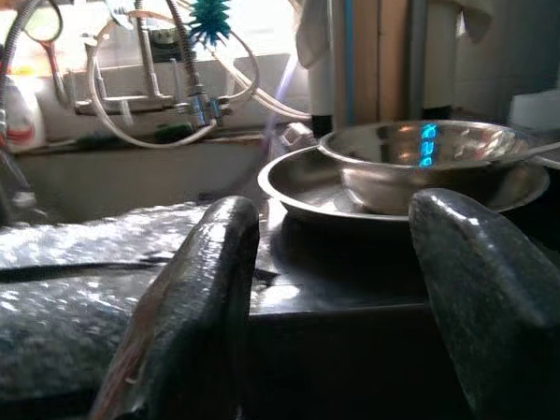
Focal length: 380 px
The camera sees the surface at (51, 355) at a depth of 17.6 centimetres.
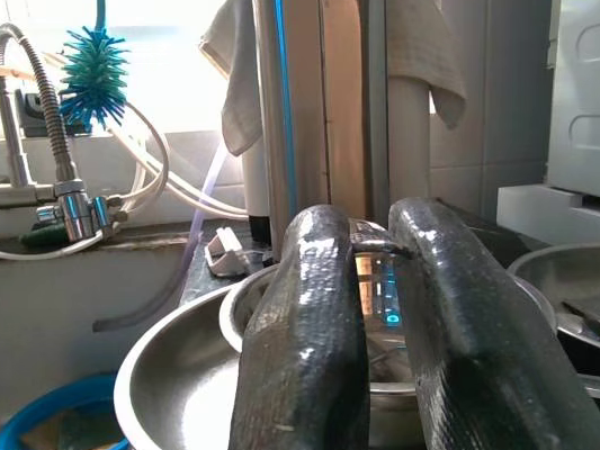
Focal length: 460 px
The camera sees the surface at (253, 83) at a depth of 43.9 centimetres.
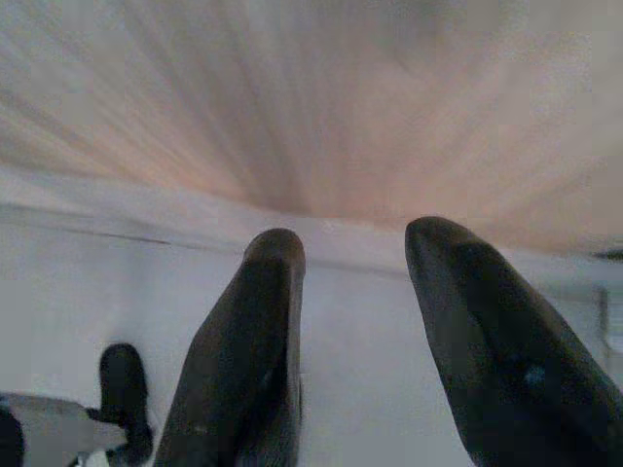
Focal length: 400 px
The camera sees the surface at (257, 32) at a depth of 15.1 centimetres.
